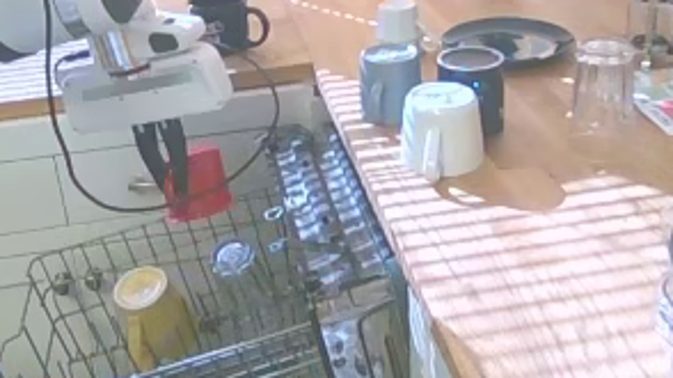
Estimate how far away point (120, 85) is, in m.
1.023
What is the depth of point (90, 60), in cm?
103.1
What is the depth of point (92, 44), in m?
0.984
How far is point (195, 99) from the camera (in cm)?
100.7
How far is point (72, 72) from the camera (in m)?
1.026
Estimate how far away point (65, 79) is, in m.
1.031
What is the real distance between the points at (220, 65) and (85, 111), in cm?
17.4
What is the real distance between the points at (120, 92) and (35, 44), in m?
0.146
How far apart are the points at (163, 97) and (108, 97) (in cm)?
6.8
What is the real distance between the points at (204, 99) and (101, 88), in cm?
12.6
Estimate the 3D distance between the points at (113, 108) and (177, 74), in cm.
9.4
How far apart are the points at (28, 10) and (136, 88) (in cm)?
18.3
